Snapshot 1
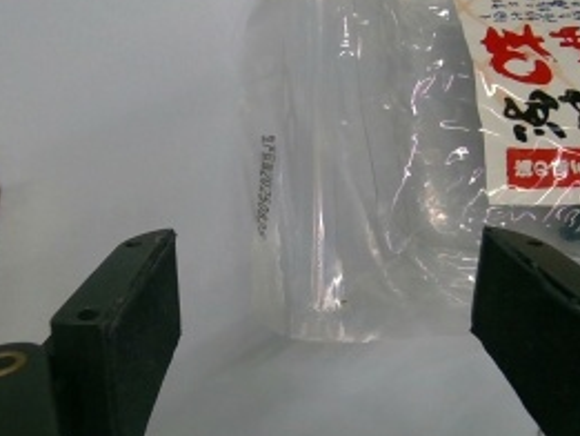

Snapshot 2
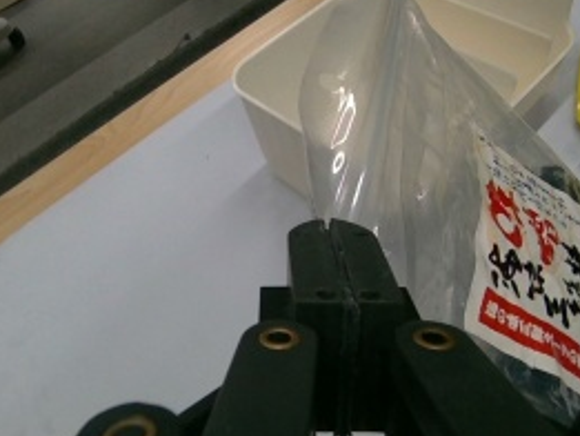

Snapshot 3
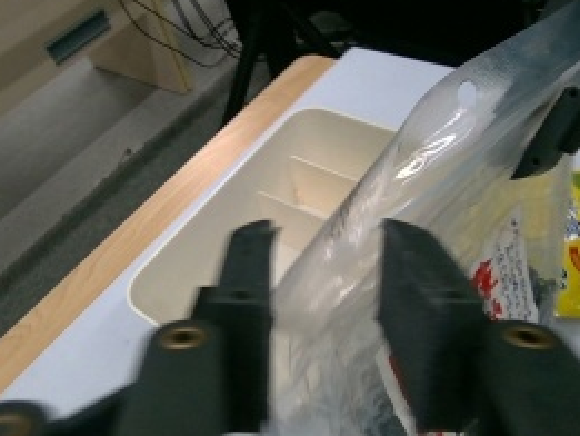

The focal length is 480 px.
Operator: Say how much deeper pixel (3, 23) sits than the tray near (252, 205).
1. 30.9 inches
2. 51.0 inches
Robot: 1
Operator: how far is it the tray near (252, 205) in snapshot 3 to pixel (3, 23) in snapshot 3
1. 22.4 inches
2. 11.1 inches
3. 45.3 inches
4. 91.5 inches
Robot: 3
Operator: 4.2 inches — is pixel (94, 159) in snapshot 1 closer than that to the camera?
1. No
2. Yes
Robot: 1
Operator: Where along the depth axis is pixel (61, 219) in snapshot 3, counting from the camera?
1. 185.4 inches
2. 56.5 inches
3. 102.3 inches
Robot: 2
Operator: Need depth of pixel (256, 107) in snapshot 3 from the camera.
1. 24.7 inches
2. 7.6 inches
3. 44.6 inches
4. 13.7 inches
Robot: 1
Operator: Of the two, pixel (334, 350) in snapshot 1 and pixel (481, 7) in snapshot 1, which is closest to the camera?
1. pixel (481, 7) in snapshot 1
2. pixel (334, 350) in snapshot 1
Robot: 2
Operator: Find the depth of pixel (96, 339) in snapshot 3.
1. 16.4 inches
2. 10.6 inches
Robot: 1
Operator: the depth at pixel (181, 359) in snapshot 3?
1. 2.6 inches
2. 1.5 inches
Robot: 1
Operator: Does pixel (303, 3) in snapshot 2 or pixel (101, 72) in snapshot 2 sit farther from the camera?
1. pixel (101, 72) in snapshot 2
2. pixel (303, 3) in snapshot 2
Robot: 1
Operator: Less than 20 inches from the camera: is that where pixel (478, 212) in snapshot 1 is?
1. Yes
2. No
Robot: 1
